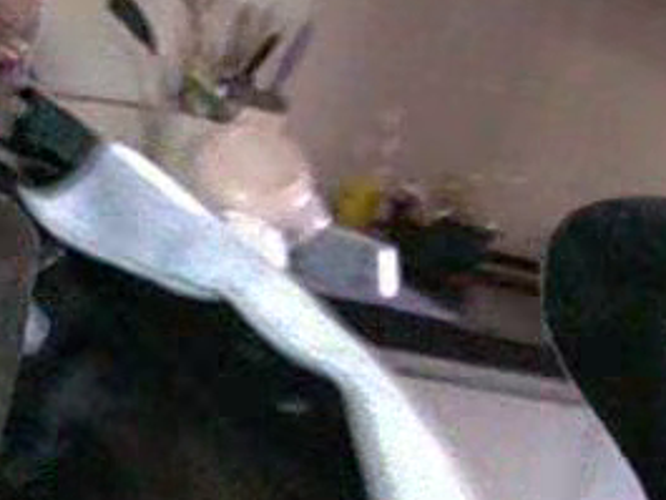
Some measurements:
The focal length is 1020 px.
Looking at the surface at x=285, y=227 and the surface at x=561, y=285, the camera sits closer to the surface at x=561, y=285.
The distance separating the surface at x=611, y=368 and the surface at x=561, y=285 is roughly 0.010 m.
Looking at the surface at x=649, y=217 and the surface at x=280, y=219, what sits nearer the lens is the surface at x=649, y=217.
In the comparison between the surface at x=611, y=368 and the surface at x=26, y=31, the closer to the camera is the surface at x=611, y=368.
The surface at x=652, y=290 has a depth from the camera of 0.087 m.
